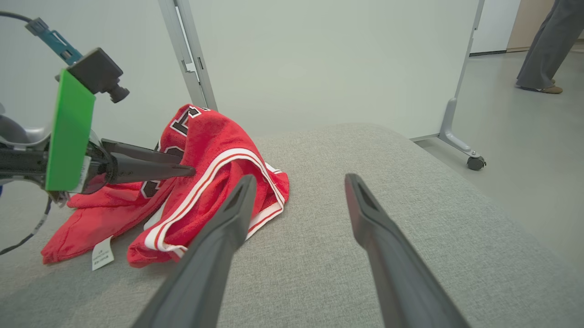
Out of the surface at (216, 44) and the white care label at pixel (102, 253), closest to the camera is the white care label at pixel (102, 253).
